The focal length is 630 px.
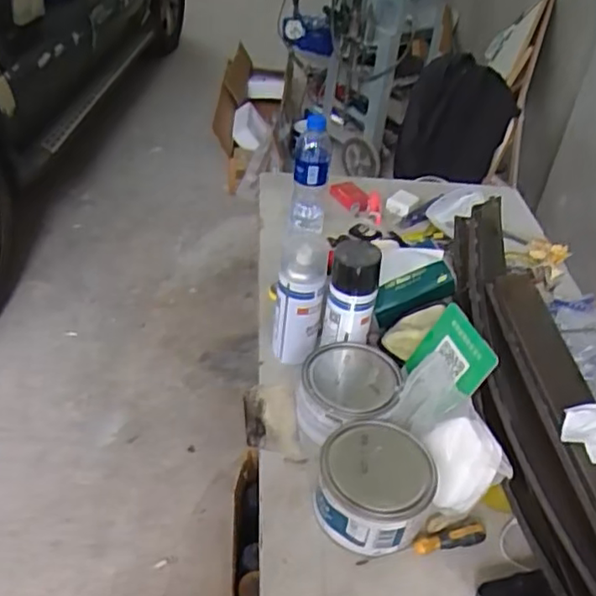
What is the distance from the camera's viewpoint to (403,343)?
896mm

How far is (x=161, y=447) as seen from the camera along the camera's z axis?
1.62 meters

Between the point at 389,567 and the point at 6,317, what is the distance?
160.4 cm

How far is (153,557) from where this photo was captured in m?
1.41

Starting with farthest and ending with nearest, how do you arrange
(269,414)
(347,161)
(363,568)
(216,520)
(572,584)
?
(347,161) → (216,520) → (269,414) → (363,568) → (572,584)

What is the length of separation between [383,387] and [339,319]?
11.2 centimetres

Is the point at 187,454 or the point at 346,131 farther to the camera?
the point at 346,131

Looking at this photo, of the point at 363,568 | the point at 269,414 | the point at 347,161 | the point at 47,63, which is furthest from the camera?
the point at 347,161

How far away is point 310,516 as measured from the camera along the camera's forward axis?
74.1cm

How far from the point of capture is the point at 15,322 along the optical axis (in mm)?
1917

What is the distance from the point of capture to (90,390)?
175.9cm

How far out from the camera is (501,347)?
0.85 m

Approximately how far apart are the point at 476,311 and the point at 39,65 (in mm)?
1705

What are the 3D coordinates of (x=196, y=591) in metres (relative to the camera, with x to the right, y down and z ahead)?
(-0.220, 0.632, 1.348)

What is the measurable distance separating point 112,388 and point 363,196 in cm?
93.7

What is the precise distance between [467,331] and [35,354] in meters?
1.43

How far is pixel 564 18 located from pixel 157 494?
232.1cm

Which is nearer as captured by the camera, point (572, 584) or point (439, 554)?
point (572, 584)

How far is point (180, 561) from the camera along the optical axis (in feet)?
4.61

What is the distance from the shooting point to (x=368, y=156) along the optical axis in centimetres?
264.3

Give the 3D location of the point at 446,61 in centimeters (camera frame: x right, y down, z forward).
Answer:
(43.1, -68.7, 182.1)

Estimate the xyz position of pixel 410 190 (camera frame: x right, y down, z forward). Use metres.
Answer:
(0.235, -0.224, 1.312)

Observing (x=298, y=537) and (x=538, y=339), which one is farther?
(x=538, y=339)
